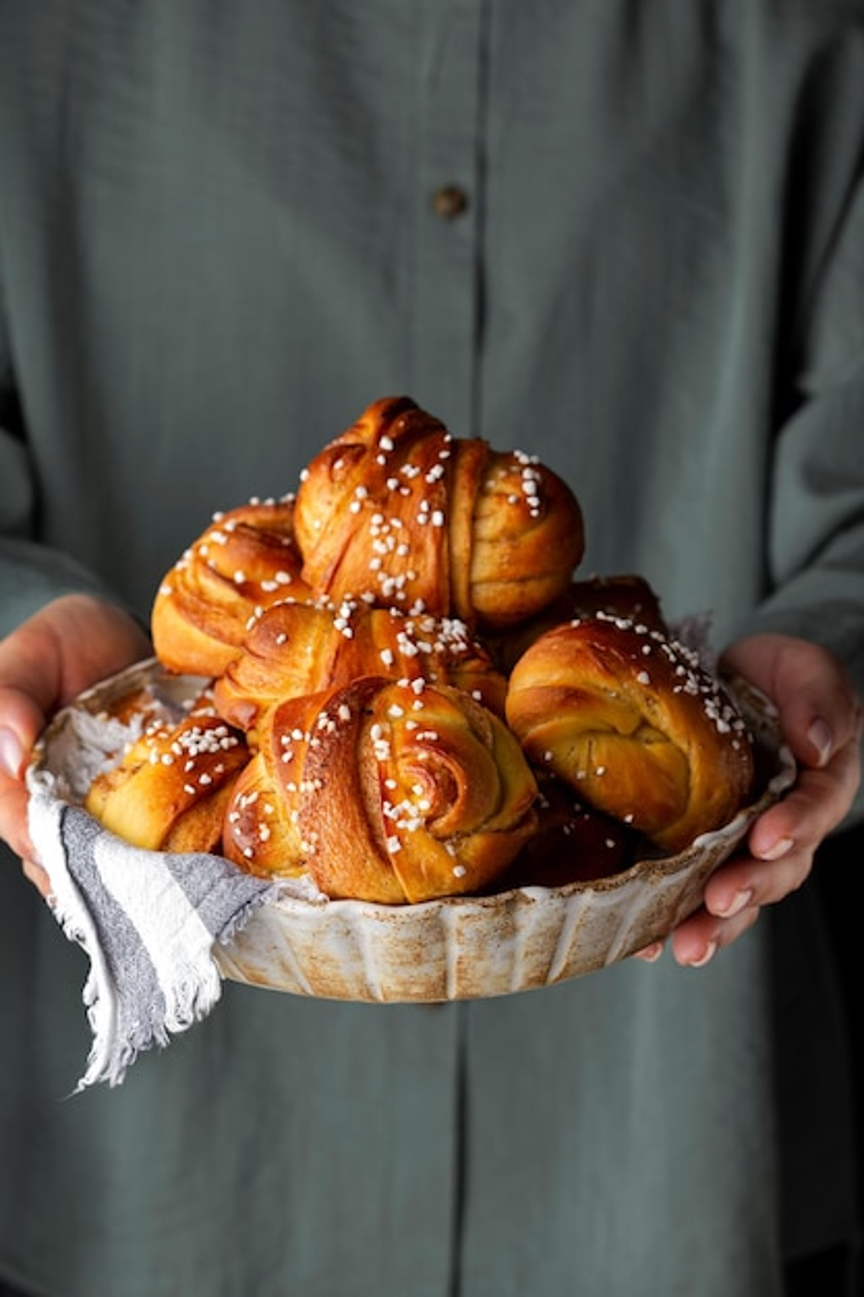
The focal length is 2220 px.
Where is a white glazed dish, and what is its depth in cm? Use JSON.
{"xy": [450, 923], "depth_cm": 70.4}
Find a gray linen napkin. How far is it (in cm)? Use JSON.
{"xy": [137, 931], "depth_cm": 72.7}
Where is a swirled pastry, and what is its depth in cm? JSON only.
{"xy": [382, 792], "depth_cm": 71.5}
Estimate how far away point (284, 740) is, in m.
0.731
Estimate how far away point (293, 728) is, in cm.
73.3
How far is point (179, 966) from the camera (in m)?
0.718
